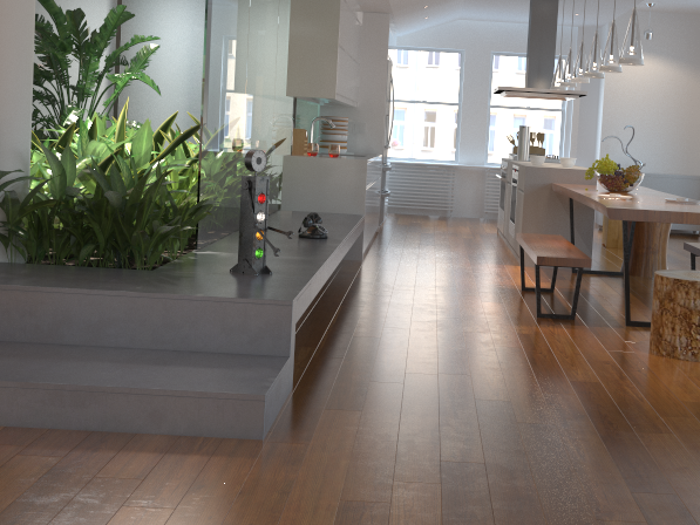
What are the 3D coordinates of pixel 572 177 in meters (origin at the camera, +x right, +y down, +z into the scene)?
(1.83, -0.70, 8.42)

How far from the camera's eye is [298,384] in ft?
14.1

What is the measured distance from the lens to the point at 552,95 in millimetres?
10282

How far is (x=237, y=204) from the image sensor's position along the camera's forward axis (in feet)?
21.5

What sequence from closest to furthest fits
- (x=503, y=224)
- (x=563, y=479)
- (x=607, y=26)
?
(x=563, y=479) → (x=503, y=224) → (x=607, y=26)

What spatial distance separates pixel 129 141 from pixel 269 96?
1685 millimetres

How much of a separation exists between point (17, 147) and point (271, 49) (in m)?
2.99

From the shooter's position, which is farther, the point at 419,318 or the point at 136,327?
the point at 419,318

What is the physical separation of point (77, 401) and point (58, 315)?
26.8 inches

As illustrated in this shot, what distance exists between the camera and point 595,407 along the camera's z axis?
410 centimetres

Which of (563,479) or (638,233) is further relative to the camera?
(638,233)

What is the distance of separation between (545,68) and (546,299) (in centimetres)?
434

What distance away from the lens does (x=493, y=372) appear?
465 cm

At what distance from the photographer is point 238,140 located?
254 inches

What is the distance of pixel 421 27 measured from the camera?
12697 millimetres

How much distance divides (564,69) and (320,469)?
645cm

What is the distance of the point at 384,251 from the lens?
30.0 ft

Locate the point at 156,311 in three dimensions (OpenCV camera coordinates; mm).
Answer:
(-742, 185, 4121)

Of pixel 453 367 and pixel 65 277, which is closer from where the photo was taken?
pixel 65 277

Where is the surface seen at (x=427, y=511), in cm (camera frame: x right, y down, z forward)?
(22, 69, 292)

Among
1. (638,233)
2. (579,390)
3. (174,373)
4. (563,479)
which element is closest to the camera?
(563,479)

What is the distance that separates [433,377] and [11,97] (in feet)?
7.39

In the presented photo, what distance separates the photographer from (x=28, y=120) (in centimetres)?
488
